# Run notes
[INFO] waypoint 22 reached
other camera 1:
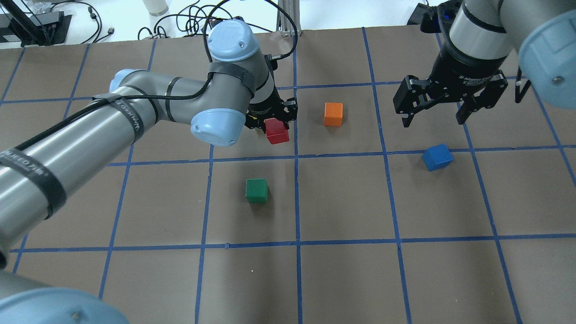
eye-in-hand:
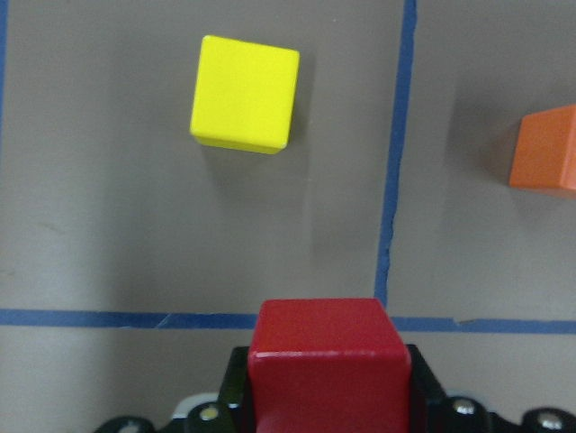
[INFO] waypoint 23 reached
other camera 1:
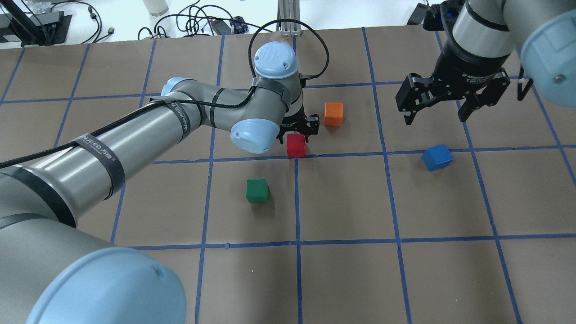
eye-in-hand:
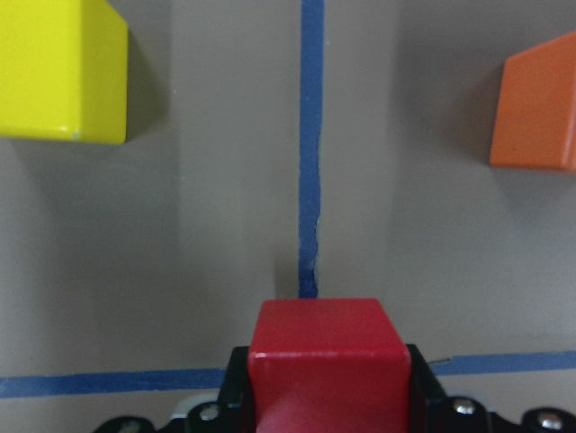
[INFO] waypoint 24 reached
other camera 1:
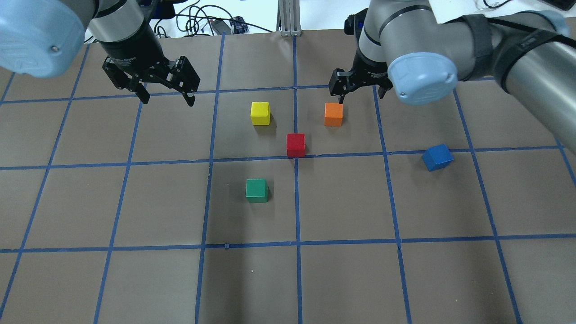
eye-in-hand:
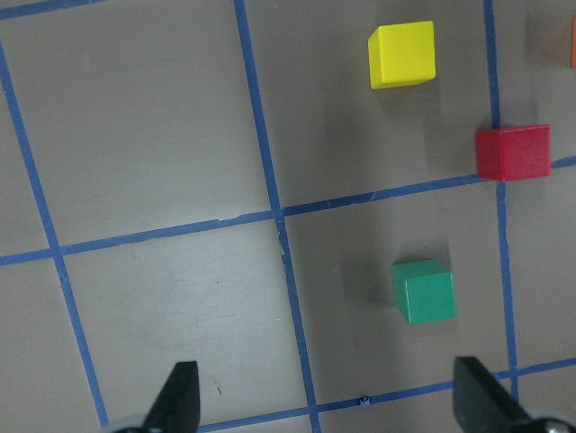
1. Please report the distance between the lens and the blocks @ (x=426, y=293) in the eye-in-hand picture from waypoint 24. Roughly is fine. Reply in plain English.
Close to 16 in.
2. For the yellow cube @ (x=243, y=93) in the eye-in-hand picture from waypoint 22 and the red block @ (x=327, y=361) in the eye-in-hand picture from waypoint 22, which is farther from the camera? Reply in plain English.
The yellow cube is the farther one.
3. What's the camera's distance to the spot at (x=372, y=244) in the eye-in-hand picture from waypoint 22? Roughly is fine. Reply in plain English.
11 in.
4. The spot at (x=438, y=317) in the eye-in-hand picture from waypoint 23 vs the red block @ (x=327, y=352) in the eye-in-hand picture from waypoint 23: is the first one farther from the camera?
yep
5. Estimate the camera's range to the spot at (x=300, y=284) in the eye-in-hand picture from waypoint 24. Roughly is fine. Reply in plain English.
Approximately 18 in.
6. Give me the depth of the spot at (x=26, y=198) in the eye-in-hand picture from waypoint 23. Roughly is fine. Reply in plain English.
It's about 7 in away.
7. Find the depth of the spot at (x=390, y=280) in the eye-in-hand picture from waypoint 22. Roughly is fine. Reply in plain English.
Somewhere near 11 in.
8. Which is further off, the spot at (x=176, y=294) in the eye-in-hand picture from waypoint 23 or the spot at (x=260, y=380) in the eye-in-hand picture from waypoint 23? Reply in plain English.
The spot at (x=176, y=294) in the eye-in-hand picture from waypoint 23 is farther.
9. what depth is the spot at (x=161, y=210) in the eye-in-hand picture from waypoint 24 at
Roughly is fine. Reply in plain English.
Somewhere near 17 in.
